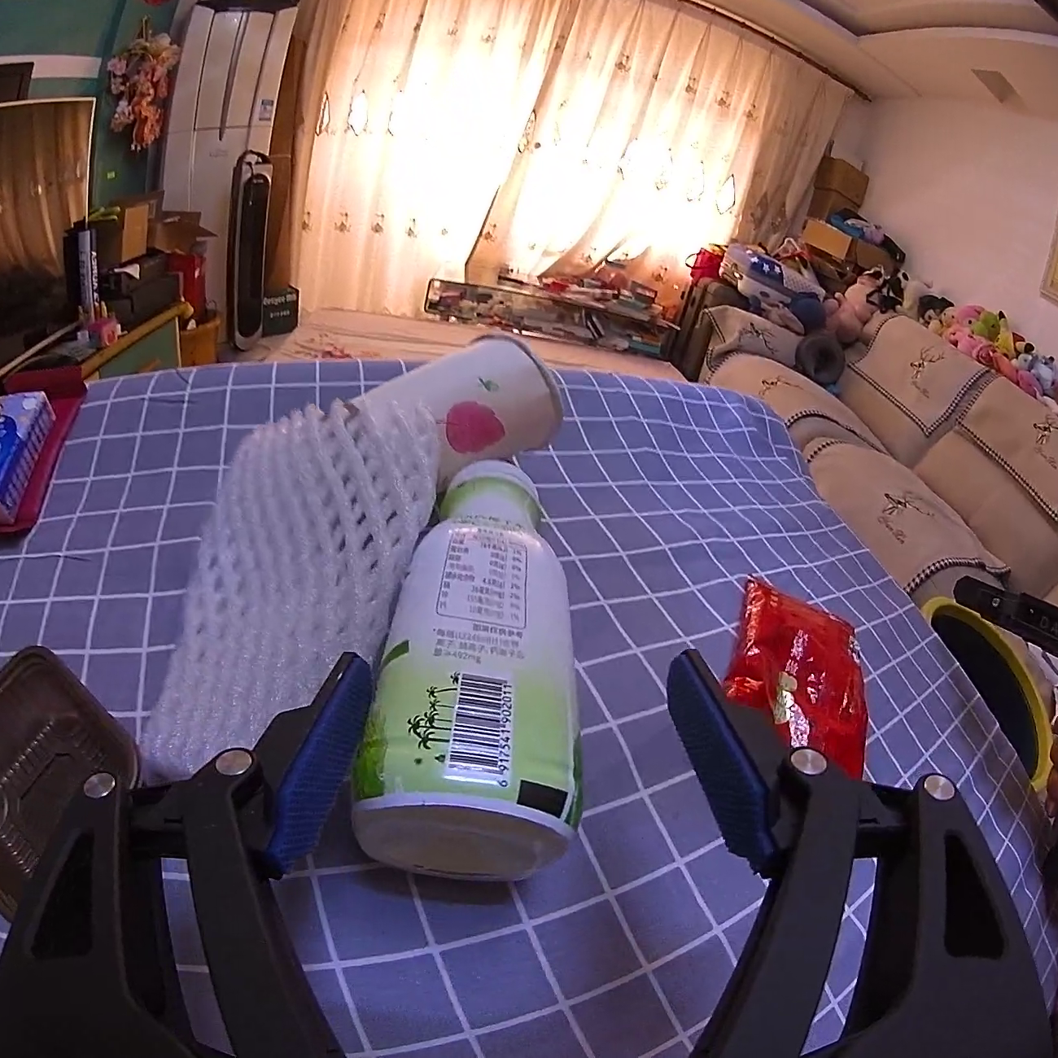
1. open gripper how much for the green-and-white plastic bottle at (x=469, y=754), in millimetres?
45 millimetres.
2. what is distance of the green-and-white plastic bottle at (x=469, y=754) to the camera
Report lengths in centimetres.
8.9 centimetres.
